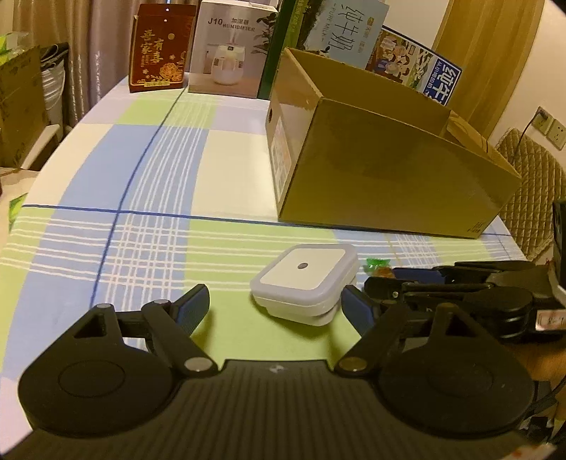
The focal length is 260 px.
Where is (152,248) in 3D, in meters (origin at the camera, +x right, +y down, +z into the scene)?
(-0.104, 0.020, 0.206)

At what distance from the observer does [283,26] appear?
1.211ft

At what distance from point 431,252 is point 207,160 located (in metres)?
0.302

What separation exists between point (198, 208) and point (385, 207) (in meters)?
0.191

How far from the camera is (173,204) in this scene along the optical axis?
24.5 centimetres

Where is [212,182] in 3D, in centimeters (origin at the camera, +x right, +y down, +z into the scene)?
(-6.9, -4.5, 28.1)

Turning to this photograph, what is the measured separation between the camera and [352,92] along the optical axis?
367 millimetres

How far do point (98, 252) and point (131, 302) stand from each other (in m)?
0.058

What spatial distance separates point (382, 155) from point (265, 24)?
343 mm

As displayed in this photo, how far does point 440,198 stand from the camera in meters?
0.258

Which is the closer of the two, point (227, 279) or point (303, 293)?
point (303, 293)

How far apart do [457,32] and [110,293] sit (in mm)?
940

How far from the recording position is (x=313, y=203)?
24.8 cm

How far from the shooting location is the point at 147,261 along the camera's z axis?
196mm

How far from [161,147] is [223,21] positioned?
0.843 ft

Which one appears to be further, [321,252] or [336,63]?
[336,63]

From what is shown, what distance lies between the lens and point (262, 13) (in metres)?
0.345

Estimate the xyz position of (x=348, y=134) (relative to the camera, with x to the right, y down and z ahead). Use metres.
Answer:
(0.057, -0.070, 0.194)

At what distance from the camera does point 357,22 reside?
0.372m

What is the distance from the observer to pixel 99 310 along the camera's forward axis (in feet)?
0.260

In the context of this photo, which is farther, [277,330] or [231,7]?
[231,7]

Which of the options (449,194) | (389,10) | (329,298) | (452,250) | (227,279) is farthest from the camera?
(389,10)

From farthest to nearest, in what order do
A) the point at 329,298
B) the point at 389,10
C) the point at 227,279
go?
1. the point at 389,10
2. the point at 227,279
3. the point at 329,298
